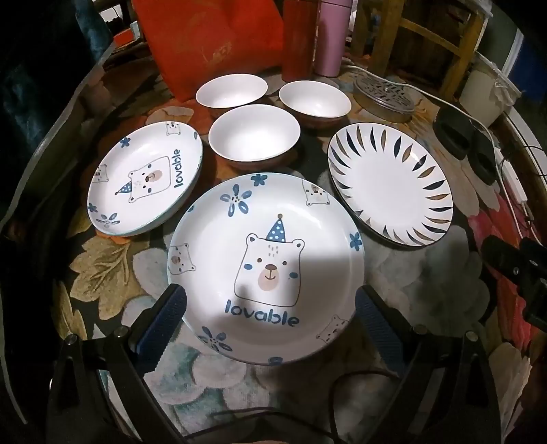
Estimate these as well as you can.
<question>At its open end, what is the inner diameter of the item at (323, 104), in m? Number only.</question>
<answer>0.101</answer>
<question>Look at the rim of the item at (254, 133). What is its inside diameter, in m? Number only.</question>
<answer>0.097</answer>
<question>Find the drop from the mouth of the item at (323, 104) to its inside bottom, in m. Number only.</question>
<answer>0.034</answer>
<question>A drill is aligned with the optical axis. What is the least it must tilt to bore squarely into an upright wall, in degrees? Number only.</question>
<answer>65</answer>
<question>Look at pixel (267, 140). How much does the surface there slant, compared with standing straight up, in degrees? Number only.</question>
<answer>66</answer>
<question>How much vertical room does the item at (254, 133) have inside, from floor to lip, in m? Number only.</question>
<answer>0.032</answer>
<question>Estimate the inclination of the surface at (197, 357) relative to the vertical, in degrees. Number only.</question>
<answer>90</answer>
